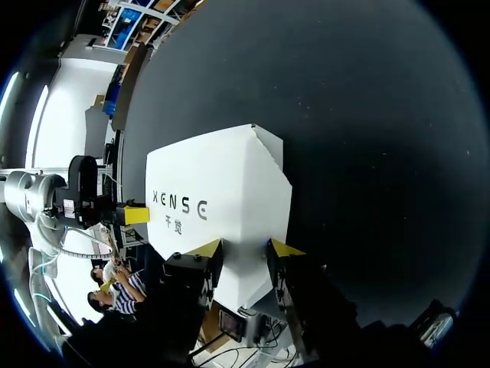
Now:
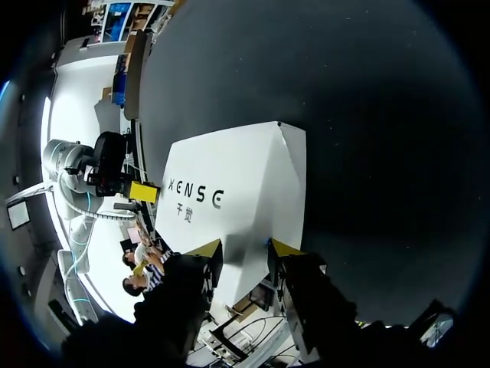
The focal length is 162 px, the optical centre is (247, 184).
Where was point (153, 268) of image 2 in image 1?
[120, 287]
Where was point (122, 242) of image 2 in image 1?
[92, 260]
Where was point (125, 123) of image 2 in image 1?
[110, 134]
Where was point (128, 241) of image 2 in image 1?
[98, 260]
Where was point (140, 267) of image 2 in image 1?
[107, 284]
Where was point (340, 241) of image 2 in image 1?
[319, 225]
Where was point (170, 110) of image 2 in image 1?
[154, 113]
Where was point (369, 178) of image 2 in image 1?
[344, 145]
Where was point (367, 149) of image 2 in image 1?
[337, 118]
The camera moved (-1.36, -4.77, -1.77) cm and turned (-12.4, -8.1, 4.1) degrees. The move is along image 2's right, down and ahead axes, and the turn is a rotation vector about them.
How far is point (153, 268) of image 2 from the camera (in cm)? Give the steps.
In image 1: (120, 287)
Lens distortion: too large to triangulate
Depth by eye ≈ 125.2 cm
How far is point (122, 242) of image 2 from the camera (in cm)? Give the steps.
In image 1: (92, 260)
Lens distortion: too large to triangulate
Depth by eye ≈ 239.7 cm
